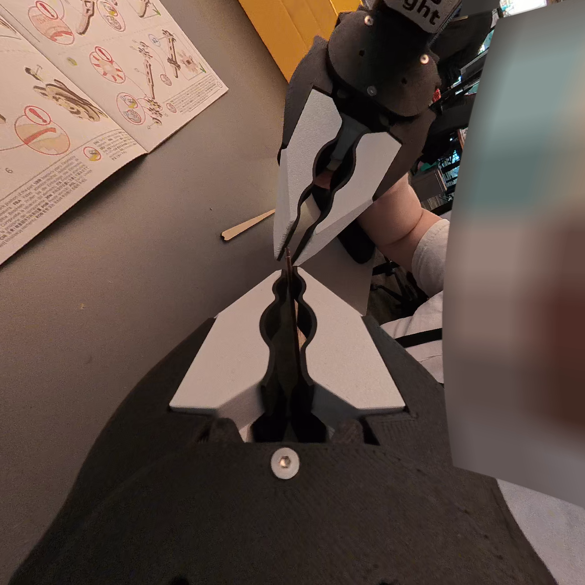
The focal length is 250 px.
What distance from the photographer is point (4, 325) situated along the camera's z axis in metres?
0.12

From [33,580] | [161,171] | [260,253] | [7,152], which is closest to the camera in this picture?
[33,580]

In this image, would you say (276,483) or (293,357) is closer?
(276,483)

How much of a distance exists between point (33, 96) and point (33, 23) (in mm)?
69

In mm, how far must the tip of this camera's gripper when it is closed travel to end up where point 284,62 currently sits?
396

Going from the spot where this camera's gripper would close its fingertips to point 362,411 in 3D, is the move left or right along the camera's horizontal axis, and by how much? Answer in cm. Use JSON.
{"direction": "right", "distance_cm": 1.9}

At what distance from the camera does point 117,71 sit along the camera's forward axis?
19.3cm

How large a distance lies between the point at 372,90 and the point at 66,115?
7.42 inches

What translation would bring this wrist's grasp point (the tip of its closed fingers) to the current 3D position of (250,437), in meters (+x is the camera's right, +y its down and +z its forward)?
(-0.035, 0.138, 0.057)

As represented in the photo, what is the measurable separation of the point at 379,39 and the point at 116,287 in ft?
0.75

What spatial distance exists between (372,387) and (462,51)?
94.17 inches

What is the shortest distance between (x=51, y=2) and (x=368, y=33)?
0.22 metres

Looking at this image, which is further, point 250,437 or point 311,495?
point 250,437

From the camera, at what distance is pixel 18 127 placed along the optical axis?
0.13 meters

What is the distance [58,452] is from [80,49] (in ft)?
0.87

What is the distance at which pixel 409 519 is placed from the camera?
1.69 inches

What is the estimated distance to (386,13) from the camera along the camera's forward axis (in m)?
0.15

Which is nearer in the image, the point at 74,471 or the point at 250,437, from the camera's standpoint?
the point at 74,471

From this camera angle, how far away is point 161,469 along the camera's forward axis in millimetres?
49

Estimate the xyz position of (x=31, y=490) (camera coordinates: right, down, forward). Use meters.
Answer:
(-0.128, 0.097, 0.120)

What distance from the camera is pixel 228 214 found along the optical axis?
24.7 cm

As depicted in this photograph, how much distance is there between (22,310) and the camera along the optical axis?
131mm

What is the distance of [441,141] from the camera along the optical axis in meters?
3.71

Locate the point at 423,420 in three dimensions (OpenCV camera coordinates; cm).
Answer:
(3.3, 3.2, 6.1)

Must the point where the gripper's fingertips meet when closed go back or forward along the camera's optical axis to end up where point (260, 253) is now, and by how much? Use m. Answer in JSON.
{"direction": "forward", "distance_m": 0.115}

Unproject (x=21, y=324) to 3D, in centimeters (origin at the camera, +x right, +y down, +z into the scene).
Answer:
(-14.3, 1.7, 13.0)

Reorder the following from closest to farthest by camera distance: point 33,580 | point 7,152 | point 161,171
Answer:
point 33,580
point 7,152
point 161,171
